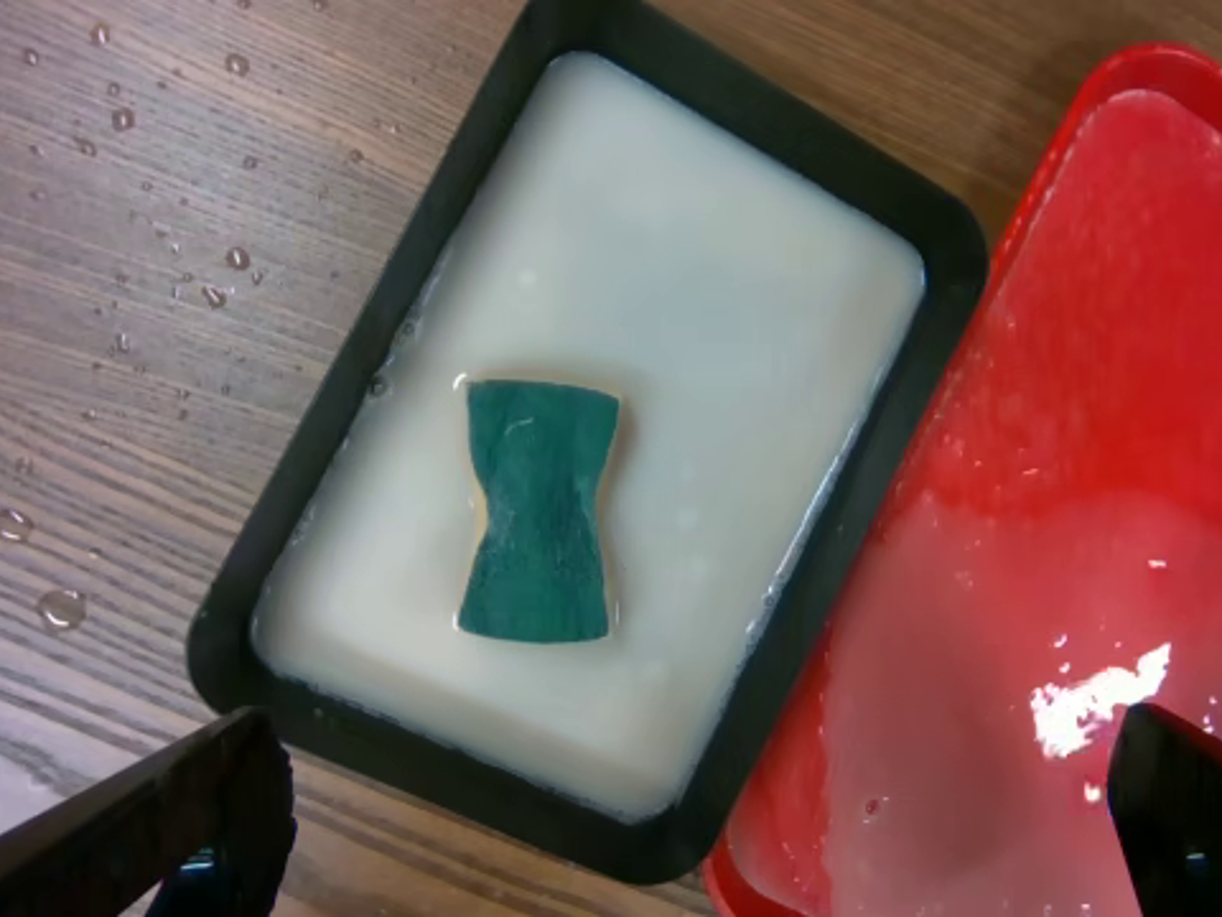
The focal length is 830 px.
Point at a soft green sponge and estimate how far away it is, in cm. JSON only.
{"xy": [538, 421], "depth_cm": 28.3}
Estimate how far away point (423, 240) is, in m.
0.301
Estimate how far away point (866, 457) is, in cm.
32.7
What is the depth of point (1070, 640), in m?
0.353
